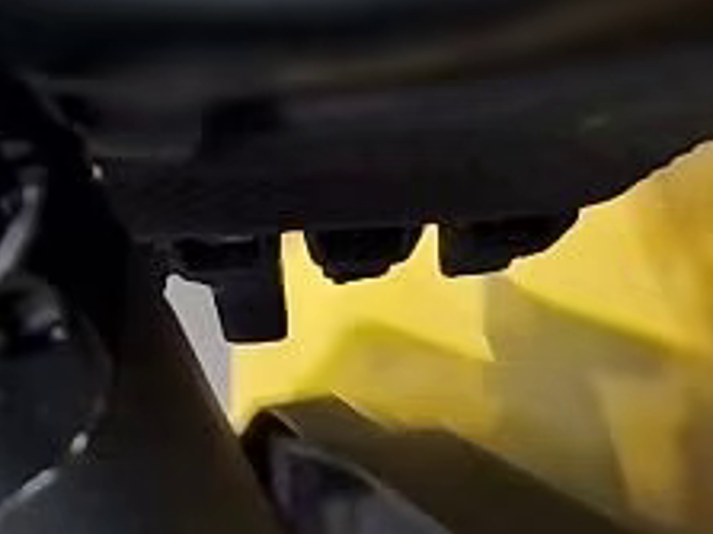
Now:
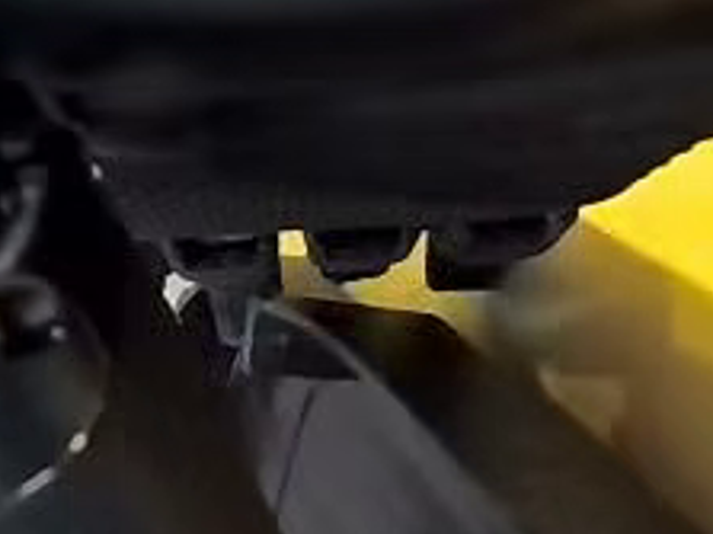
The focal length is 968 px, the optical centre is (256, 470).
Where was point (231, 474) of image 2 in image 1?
on the gripper
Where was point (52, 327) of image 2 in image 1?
on the gripper
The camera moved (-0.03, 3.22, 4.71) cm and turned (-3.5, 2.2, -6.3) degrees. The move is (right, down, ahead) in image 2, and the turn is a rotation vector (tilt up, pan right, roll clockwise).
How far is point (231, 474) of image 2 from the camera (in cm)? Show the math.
In image 1: it moves with the camera, so can't triangulate
Depth by eye: about 6.1 cm
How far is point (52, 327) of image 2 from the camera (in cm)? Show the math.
In image 1: it moves with the camera, so can't triangulate
Depth by eye: about 5.1 cm
